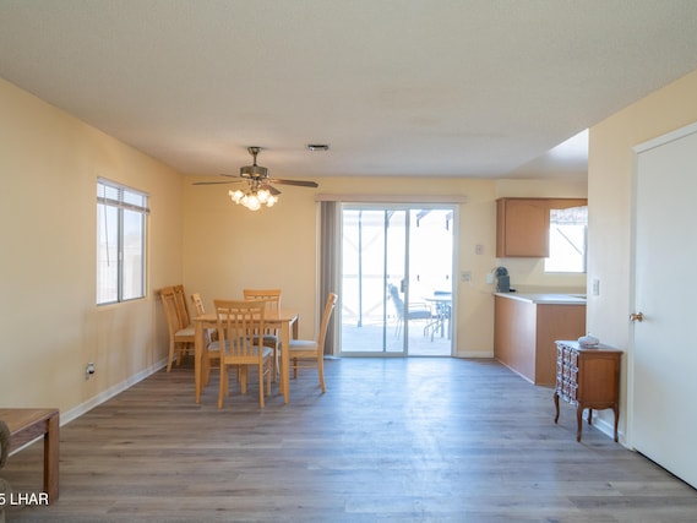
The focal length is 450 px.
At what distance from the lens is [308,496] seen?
2.54m

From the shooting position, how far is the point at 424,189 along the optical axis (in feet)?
20.5

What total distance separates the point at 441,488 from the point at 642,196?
7.83 ft

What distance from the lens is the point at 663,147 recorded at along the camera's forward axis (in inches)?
115

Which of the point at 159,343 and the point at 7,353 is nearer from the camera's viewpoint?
the point at 7,353

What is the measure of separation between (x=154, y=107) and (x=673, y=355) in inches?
156

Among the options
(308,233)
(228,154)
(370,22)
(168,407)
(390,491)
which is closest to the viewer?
(370,22)

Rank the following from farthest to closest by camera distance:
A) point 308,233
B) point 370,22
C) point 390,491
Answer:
point 308,233
point 390,491
point 370,22

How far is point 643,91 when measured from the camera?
2.98m

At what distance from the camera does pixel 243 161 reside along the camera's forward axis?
523 cm

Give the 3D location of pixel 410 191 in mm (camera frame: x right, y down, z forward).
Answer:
(869, -973, 6238)

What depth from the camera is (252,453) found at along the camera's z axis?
311 cm

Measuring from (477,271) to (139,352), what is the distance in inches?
174

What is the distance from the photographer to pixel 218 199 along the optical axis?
6.28 meters

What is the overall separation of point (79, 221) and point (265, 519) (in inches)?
114

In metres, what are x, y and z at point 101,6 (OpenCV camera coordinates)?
(-1.13, -1.16, 2.05)

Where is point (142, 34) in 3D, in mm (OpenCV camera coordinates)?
(-1052, -1159, 2305)

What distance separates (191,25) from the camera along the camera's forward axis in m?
2.20

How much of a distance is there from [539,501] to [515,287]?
4.10m

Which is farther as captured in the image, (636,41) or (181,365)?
(181,365)

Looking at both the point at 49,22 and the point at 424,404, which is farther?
the point at 424,404

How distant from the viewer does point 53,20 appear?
7.14ft

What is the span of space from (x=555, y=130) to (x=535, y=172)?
199cm
